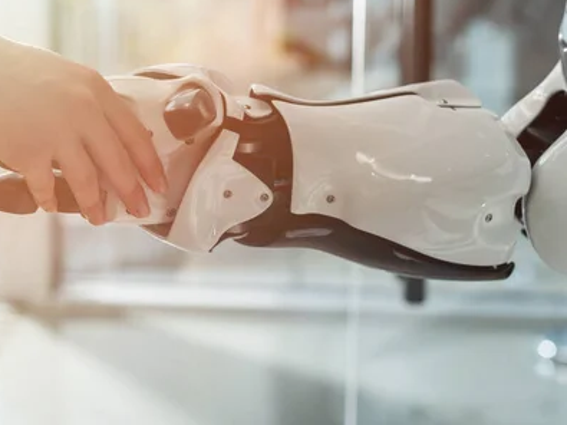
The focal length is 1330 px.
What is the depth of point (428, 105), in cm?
111.8
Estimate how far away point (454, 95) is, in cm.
114.1
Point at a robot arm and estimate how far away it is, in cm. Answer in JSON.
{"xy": [325, 173], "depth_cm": 109.9}
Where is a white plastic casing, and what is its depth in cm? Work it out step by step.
Pixel: (412, 171)
Opposite edges: (292, 137), (516, 203)
Size in pixels = √((516 − 292)² + (203 − 137)²) = 234 px
Real size ≈ 19.3 cm
Distance = focal length × real size ÷ size in pixels = 1330 × 19.3 ÷ 234 = 109.7 cm
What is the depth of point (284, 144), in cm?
110.0
